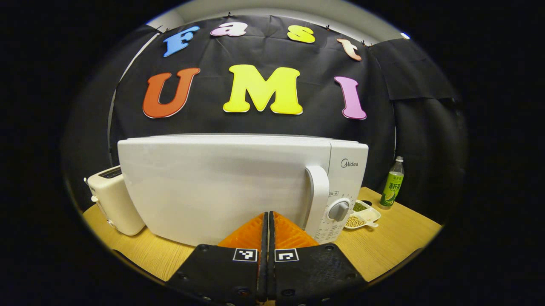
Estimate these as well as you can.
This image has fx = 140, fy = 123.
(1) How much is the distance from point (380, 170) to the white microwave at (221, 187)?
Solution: 37.8 inches.
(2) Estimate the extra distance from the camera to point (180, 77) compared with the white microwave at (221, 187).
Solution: 12.1 inches.
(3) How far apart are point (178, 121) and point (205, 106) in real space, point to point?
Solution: 5.9 inches.
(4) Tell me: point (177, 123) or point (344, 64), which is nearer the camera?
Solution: Point (177, 123).
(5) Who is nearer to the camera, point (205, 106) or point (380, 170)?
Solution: Point (205, 106).
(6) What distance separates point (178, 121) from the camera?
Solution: 19.3 inches.
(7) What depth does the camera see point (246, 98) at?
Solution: 21.5 inches.
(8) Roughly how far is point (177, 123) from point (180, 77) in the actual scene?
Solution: 11.1 inches.
